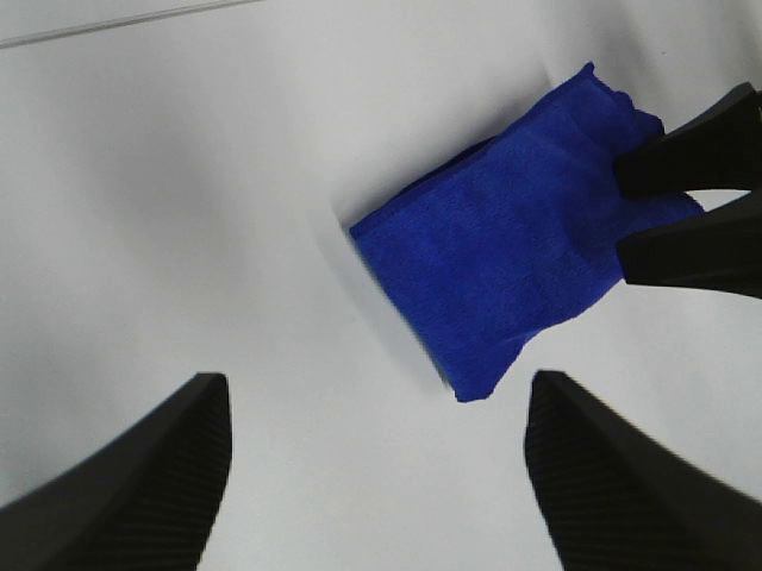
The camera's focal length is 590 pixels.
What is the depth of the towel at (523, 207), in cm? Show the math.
Actual size: about 10.2 cm
Opposite edges: (480, 144), (590, 306)
Size in the image = sqrt((590 - 480)^2 + (306 - 144)^2) = 196 px
Depth = focal length * actual size / size in the image = 590 * 10.2 / 196 = 30.7 cm
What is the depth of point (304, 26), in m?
0.30
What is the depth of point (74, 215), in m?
0.25
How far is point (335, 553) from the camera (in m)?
0.28
